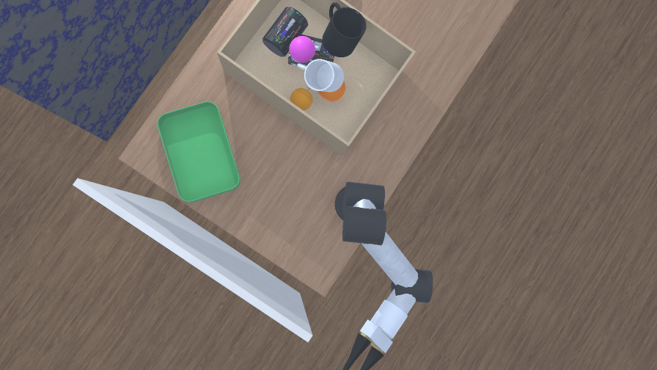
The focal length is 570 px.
the mug at pixel (345,26) → the ball at pixel (302,49) length = 0.16 metres.
the can at pixel (284,31) distance from the tray at pixel (199,152) = 0.40 metres.
measured depth of the mug at pixel (345,26) = 1.52 metres.
the tray at pixel (199,152) distance from lens = 1.56 metres.
d(the spot at pixel (412,280), the spot at pixel (127,34)) = 1.31 metres.
the spot at pixel (336,167) z distance from camera = 1.59 metres.
Distance (the spot at pixel (290,10), the spot at pixel (336,167)) = 0.43 metres.
